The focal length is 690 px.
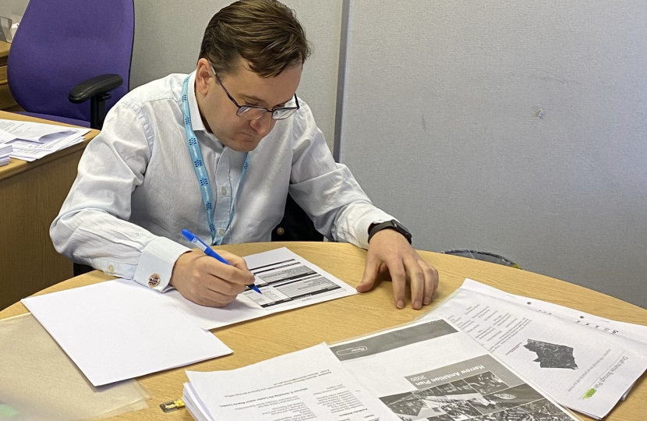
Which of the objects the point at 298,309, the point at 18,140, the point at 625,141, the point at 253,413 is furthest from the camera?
the point at 625,141

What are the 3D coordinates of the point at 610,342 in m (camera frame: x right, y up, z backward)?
(0.46, -0.21, -1.11)

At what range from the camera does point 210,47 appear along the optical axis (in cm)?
138

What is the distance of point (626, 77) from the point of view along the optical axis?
233cm

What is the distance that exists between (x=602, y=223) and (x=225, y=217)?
1.54m

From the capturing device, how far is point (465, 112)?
257 cm

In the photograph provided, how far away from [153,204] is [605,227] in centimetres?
170

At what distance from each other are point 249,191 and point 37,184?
800 millimetres

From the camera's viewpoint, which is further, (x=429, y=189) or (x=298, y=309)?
(x=429, y=189)

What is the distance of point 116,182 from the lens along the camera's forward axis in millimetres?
1338

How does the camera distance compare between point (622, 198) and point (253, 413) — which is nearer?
point (253, 413)

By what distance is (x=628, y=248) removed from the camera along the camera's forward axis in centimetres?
246

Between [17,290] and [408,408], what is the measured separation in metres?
1.50

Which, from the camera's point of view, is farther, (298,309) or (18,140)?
(18,140)

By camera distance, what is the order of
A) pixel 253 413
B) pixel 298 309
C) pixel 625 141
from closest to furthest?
pixel 253 413 < pixel 298 309 < pixel 625 141

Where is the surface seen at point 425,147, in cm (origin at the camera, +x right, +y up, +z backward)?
(39, 24, -268)

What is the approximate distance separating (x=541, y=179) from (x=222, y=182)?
1.45m

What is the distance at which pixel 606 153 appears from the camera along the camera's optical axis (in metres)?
2.41

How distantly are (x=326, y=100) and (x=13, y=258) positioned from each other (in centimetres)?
134

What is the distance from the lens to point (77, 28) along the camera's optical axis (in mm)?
2742

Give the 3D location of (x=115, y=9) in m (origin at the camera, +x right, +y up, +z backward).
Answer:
(-0.80, 0.77, -2.66)

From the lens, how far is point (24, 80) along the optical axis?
111 inches

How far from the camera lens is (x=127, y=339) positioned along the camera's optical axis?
1020 mm
